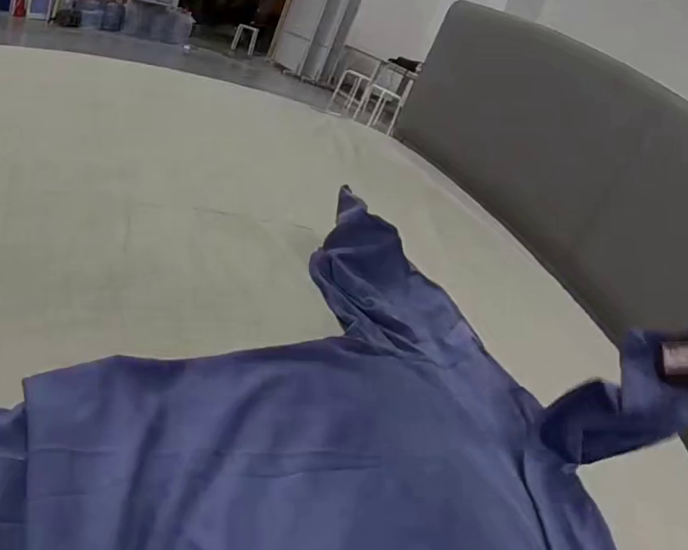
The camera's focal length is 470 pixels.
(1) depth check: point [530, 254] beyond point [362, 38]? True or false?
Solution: False
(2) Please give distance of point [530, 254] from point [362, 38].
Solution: The distance is about 751.8 cm.
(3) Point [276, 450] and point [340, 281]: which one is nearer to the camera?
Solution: Point [276, 450] is closer to the camera.
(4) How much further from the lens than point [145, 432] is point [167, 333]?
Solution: Just about 7.6 cm.
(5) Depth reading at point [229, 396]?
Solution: 27.8 cm from the camera.
